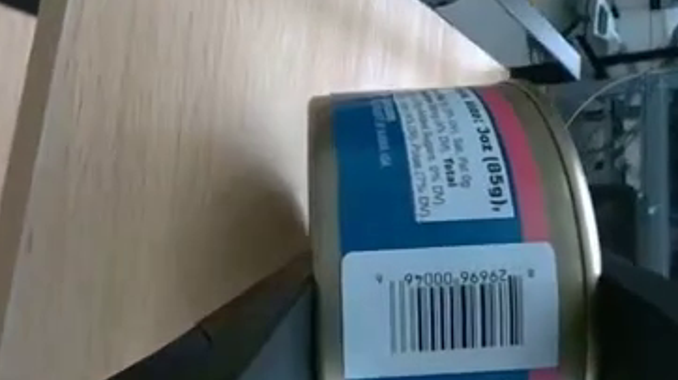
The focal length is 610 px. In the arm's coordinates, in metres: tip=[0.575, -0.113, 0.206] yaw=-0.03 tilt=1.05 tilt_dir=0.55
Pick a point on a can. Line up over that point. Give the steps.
Can: pixel (454, 291)
Going straight down, the gripper lands at: (223, 269)
Gap right in the image ~ -0.018 m, after correcting for the viewing angle (in raw pixels, the point is right of the landing spot)
Gap up in the image ~ -0.002 m
Image right, in the arm's axes = (cos(yaw), sin(yaw)) = (cos(-0.03), sin(-0.03)) = (1.000, -0.030)
Image up, in the arm's axes = (-sin(yaw), cos(yaw)) = (0.030, 1.000)
Move = gap right * image right + gap up * image up = -0.018 * (1.000, -0.030) + (-0.002) * (0.030, 1.000) = (-0.018, -0.001) m
Goal = tip + move = (0.575, -0.113) + (-0.018, -0.001) = (0.557, -0.114) m
Distance to move = sqrt((-0.018)**2 + (-0.001)**2) = 0.018 m
Lined up before the move (within 0.02 m)? 0.018 < 0.02, so yes
